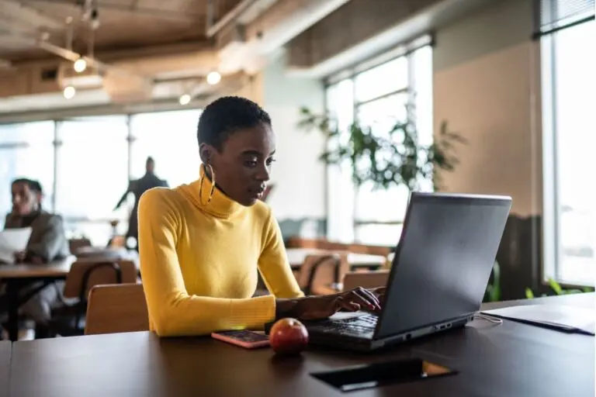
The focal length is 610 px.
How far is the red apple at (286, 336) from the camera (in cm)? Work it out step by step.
Opposite edges: (268, 336), (308, 336)
Actual size across the line of sight ≈ 7.7 cm
Size in pixels = 308 - 268 = 40 px
Depth = focal length * actual size / size in pixels = 610 * 7.7 / 40 = 117.4 cm
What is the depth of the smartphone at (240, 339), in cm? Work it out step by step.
Opposite edges: (211, 335), (269, 342)
Actual size across the line of sight ≈ 12.7 cm
Size in pixels = sqrt((269 - 211)^2 + (342 - 335)^2) = 58 px
Depth = focal length * actual size / size in pixels = 610 * 12.7 / 58 = 133.6 cm
